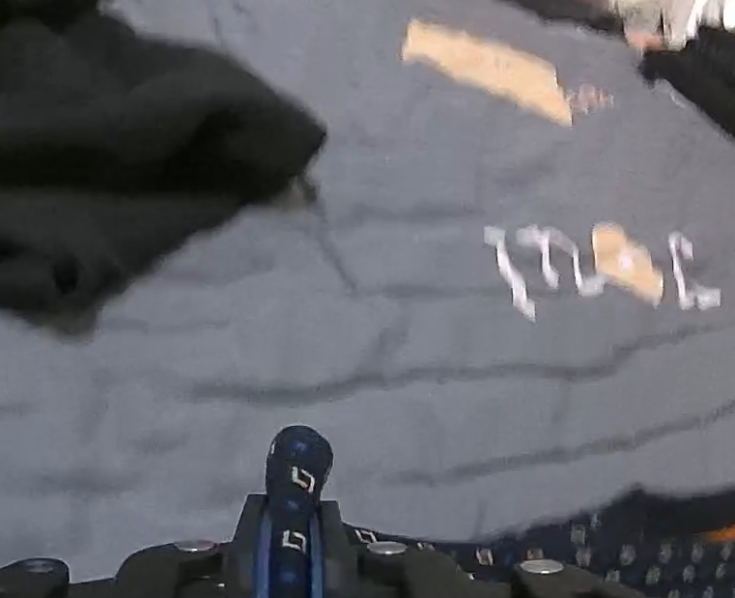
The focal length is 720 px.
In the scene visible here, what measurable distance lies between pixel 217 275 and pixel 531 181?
0.895 feet

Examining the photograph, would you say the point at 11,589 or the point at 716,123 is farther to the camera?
the point at 716,123

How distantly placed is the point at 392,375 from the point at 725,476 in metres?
0.166

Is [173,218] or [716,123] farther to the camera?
[716,123]

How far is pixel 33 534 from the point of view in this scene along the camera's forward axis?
0.183 meters

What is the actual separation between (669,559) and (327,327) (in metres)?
0.166

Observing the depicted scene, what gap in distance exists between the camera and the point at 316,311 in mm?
310

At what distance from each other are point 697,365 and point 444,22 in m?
0.648

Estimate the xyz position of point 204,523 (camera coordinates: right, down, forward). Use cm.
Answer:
(-4.8, 6.7, 20.6)

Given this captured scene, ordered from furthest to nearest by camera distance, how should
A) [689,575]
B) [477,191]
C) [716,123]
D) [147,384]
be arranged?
[716,123]
[477,191]
[147,384]
[689,575]

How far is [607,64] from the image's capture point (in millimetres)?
939

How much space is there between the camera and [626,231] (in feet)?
1.553

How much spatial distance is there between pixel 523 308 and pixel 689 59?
2.572ft

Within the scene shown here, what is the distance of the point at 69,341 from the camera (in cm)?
25.1

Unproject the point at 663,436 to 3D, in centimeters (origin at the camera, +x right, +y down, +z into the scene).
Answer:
(13.7, 6.1, 31.0)

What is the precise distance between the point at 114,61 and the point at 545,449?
31.3 centimetres

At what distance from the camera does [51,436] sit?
0.700 ft

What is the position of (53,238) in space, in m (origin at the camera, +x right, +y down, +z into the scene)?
(-0.123, -0.025, 0.264)

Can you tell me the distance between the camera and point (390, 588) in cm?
10.2

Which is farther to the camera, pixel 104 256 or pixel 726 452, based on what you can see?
pixel 726 452

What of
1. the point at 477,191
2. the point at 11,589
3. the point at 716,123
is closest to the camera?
the point at 11,589

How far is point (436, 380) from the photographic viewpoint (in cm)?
29.5

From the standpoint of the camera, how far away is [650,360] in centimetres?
35.6
